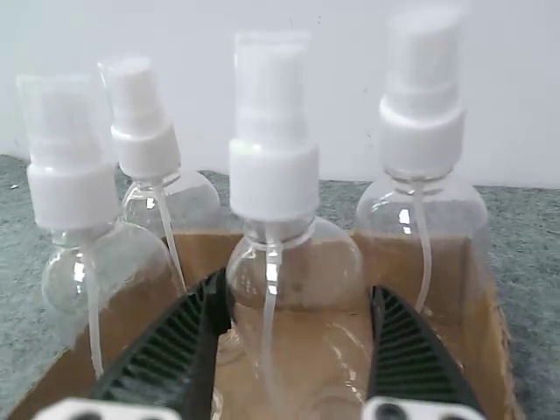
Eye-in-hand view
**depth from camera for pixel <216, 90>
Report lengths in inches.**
14 inches

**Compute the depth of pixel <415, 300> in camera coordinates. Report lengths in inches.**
8 inches

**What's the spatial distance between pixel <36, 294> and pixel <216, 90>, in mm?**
213 millimeters

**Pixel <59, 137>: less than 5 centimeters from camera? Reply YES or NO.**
NO

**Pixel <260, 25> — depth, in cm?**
31 centimeters

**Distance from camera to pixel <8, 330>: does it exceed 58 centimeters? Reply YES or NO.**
NO

